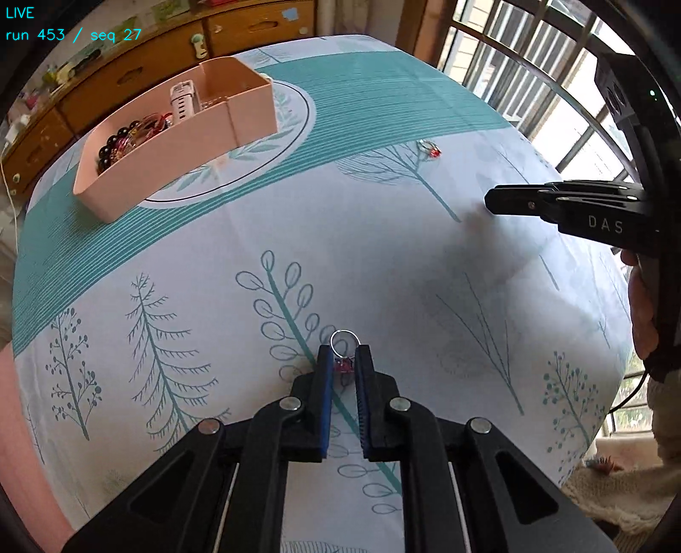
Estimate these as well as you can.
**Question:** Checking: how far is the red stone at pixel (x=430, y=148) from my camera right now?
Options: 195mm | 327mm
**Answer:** 195mm

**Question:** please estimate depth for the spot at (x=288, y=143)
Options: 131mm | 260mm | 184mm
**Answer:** 184mm

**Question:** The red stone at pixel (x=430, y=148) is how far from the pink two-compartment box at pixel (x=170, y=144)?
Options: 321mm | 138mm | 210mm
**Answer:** 210mm

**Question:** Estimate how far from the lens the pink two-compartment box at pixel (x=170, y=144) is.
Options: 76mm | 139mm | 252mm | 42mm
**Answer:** 139mm

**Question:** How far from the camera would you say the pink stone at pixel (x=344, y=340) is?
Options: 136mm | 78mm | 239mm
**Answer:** 136mm

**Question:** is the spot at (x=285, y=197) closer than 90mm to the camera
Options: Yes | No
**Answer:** No

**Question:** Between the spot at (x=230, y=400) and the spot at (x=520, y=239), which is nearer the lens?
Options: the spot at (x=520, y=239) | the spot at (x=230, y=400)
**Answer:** the spot at (x=230, y=400)

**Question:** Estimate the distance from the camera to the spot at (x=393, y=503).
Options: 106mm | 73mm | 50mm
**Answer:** 106mm

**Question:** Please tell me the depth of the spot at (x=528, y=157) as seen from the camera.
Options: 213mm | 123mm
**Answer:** 213mm

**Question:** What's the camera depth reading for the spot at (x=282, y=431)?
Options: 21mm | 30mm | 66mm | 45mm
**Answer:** 66mm

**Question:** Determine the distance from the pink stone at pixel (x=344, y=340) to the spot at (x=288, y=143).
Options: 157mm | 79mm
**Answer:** 157mm

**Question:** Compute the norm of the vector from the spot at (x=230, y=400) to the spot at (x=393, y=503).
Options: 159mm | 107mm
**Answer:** 107mm

